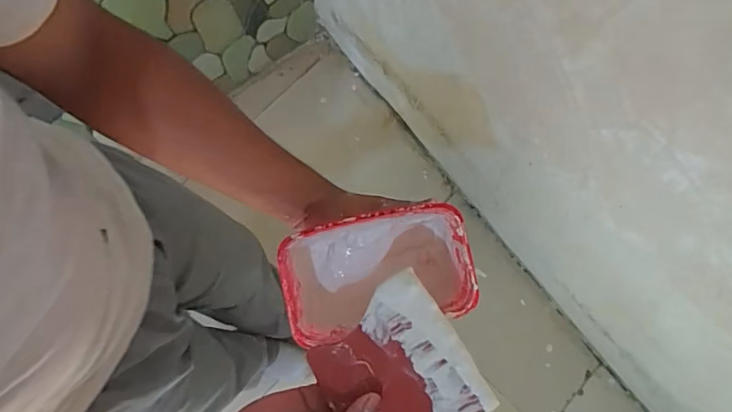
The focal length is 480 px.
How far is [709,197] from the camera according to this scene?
20.21 inches

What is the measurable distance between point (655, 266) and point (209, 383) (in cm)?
73.8

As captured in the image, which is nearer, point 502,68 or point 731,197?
point 731,197

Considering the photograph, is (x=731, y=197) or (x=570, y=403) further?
(x=570, y=403)

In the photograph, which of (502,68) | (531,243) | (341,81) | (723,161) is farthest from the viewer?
(341,81)

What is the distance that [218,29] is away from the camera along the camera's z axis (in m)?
1.297

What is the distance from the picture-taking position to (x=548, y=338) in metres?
1.266

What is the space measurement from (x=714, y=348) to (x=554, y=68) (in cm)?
50.6

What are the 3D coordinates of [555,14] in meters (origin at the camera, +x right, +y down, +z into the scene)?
(0.221, -0.221, 0.546)

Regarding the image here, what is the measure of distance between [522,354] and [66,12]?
1.247 metres

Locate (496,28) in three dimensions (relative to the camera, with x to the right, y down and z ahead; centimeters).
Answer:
(18.8, -25.3, 68.3)

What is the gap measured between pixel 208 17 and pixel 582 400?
1390 mm

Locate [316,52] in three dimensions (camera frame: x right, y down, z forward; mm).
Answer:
(-152, -489, 1580)

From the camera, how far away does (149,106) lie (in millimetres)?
398

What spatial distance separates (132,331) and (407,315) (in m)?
0.321

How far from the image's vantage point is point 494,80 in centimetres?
77.9

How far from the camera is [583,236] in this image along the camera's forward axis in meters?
0.885

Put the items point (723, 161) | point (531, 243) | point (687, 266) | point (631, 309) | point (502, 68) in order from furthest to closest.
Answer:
point (531, 243), point (631, 309), point (502, 68), point (687, 266), point (723, 161)

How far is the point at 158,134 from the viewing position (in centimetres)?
41.7

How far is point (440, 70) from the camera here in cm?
94.1

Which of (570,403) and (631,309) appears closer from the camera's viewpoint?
(631,309)

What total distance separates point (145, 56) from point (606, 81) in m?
0.475

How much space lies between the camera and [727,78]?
1.318 feet
